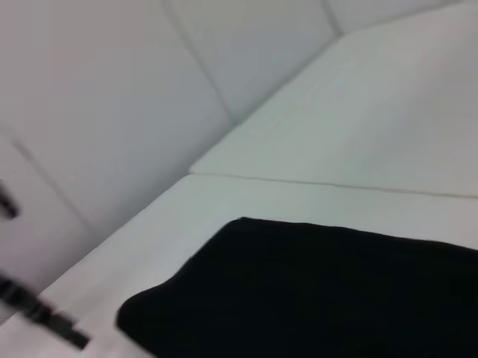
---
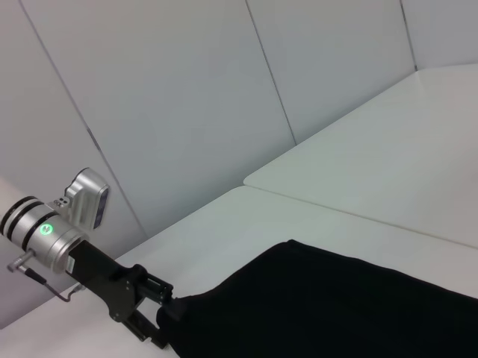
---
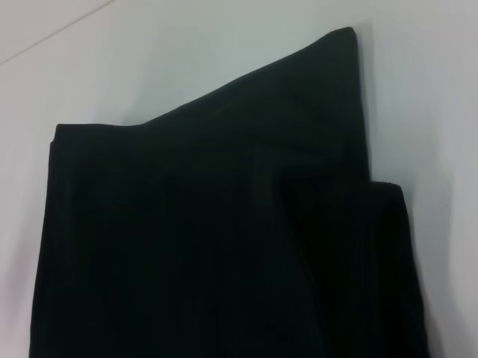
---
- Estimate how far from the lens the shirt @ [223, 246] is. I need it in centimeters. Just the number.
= 27.8
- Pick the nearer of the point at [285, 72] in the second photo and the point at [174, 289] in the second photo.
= point at [174, 289] in the second photo
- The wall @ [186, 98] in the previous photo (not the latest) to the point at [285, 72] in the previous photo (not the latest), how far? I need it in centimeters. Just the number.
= 22.4
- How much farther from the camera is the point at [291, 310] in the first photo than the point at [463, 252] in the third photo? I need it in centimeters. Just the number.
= 22.9
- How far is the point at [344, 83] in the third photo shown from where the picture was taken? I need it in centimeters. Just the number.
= 25.7
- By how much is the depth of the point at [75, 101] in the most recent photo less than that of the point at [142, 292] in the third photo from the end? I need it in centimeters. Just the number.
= 12.1
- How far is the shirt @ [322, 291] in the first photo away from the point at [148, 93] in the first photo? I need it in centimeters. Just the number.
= 58.2
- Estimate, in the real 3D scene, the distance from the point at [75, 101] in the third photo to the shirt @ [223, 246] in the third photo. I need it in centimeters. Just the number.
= 27.8
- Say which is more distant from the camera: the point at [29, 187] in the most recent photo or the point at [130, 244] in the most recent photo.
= point at [29, 187] in the most recent photo
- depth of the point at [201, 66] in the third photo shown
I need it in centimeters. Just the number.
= 34.7
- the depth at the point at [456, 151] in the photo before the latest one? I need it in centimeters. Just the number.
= 68.5
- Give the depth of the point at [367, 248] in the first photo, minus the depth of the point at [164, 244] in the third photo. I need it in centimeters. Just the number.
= 14.6
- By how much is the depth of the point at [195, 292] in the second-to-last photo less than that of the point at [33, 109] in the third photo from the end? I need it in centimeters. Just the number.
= 15.3
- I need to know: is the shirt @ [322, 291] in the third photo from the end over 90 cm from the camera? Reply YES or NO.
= NO
